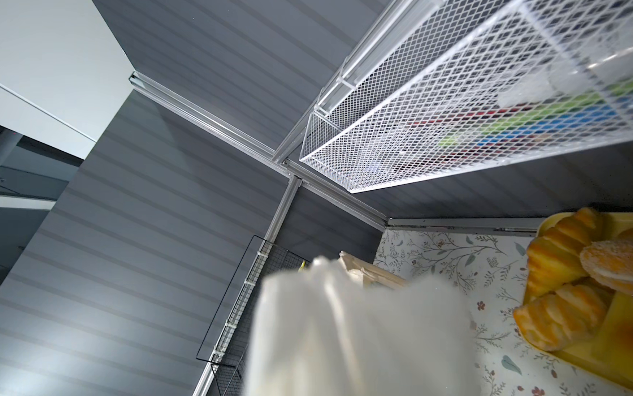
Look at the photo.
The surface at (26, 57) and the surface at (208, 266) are 183.0 centimeters apart.
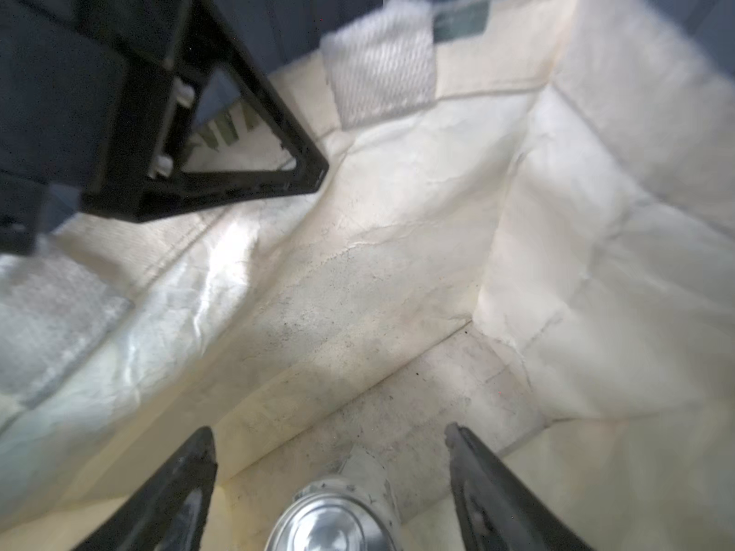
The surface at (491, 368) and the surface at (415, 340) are 7.2 centimeters apart.
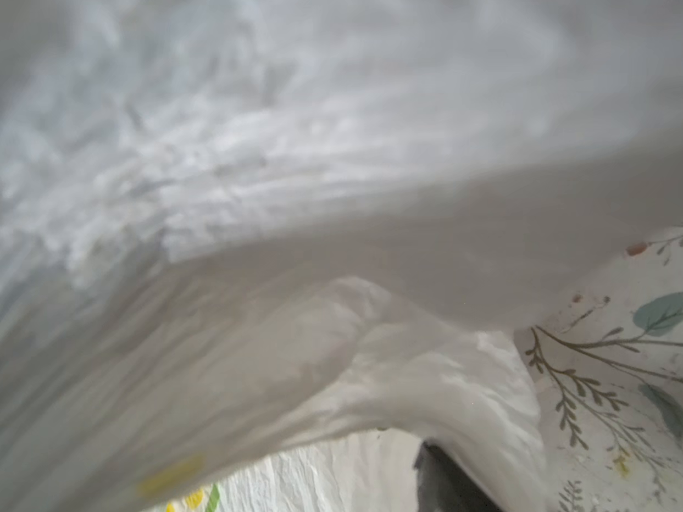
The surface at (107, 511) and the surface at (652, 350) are 24.8 centimeters apart.
